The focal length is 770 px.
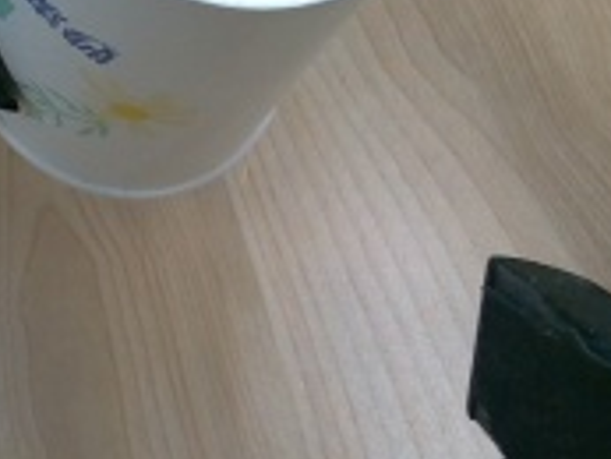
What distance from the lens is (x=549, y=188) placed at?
0.730 ft

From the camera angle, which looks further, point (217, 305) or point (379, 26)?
point (379, 26)

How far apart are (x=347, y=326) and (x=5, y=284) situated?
9.3cm

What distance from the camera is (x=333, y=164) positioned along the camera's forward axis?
0.225 meters

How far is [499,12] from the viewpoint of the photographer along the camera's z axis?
0.838ft

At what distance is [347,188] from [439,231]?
0.027m

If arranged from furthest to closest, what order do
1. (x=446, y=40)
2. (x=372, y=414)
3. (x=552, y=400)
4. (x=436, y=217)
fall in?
(x=446, y=40)
(x=436, y=217)
(x=372, y=414)
(x=552, y=400)

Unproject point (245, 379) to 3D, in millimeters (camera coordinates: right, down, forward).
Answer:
(-15, 38, 191)

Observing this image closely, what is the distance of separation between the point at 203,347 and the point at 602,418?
0.129m

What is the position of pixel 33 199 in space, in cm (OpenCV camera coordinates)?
(-8.0, -0.9, 21.6)

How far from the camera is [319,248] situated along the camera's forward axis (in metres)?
0.210

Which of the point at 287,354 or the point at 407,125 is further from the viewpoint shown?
the point at 407,125

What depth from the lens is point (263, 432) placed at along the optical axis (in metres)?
0.184

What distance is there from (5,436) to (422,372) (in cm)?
10.4

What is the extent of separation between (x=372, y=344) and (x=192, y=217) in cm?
6.0

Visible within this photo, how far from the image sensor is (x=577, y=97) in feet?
0.783

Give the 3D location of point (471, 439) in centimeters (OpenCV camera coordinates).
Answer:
(3.8, 4.9, 18.6)

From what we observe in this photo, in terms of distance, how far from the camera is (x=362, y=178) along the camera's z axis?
223 mm

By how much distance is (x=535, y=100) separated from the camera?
238mm

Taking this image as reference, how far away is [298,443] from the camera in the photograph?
183mm

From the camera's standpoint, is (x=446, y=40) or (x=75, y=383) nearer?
(x=75, y=383)

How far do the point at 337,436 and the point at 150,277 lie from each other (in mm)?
64

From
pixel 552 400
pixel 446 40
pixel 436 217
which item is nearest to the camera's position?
pixel 552 400
